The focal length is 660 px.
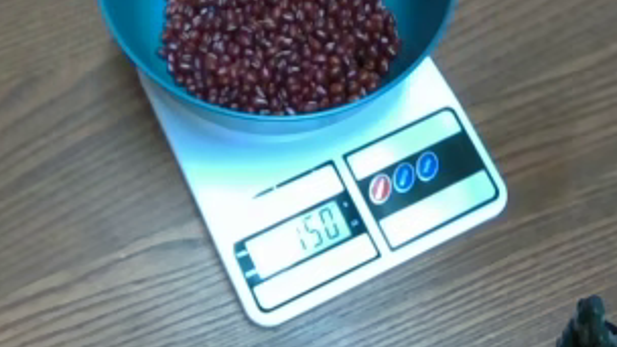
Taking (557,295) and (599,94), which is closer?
(557,295)

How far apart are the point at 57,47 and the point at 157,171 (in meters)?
0.102

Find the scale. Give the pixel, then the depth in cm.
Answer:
[413, 185], 35.7 cm

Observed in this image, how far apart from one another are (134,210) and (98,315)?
0.190 feet

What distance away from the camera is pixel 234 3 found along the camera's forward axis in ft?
1.129

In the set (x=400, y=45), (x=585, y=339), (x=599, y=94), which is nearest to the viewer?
(x=585, y=339)

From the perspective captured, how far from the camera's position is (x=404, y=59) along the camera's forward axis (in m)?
0.321

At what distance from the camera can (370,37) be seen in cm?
34.3

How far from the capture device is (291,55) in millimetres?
327

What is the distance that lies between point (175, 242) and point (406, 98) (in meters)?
0.148

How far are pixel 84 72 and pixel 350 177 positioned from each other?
16.9 centimetres

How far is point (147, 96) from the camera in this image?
379 millimetres

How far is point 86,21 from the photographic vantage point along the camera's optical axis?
1.284 feet

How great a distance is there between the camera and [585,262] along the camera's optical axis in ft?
1.217

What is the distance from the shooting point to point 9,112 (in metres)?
0.370

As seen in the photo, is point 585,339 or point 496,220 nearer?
point 585,339

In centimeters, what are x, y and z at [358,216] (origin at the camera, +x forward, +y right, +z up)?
(35.0, 2.5, -2.1)

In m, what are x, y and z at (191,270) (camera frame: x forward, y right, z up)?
(0.352, -0.063, -0.051)
